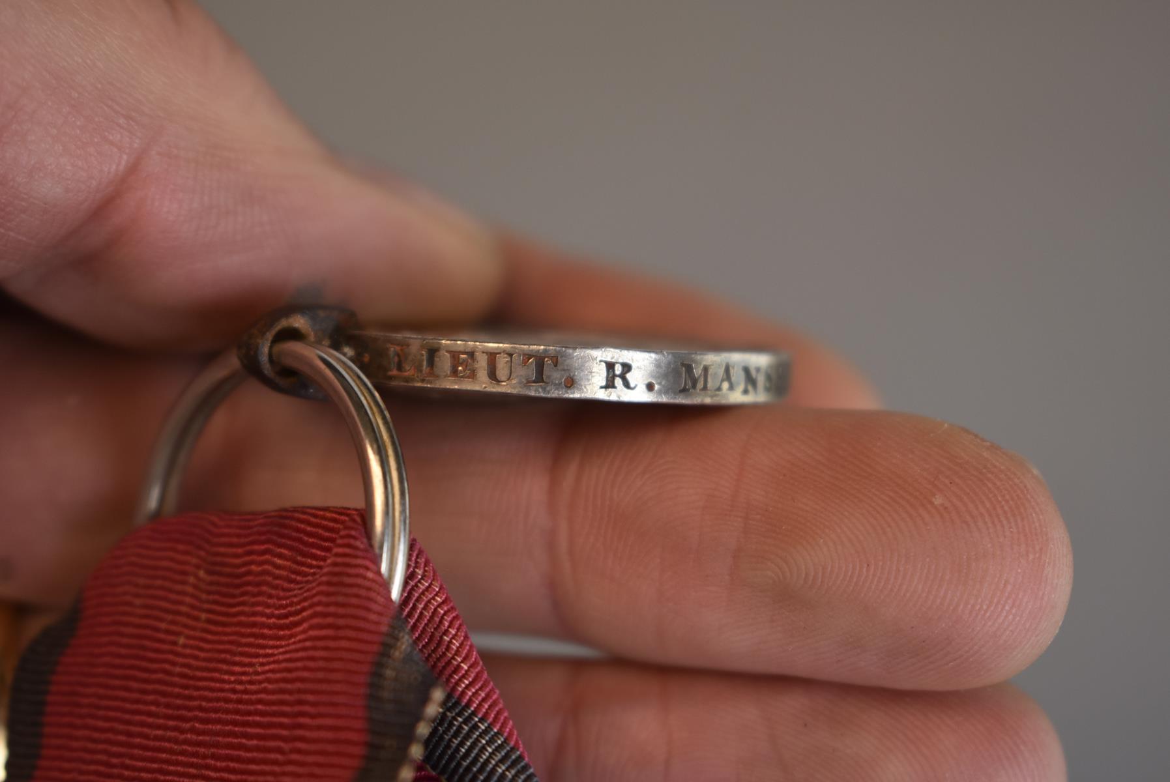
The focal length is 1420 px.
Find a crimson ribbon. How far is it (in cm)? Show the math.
Location: (260, 663)
Opposite edges: (21, 658), (485, 672)
Apparent size = √((485 - 21)² + (672 - 658)²) = 464 px
Physical size ≈ 3.0 cm
Distance = focal length × physical size / apparent size = 1420 × 3.0 / 464 = 9.2 cm
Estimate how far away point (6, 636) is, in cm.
12.3
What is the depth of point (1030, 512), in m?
0.09
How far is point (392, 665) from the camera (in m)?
0.09
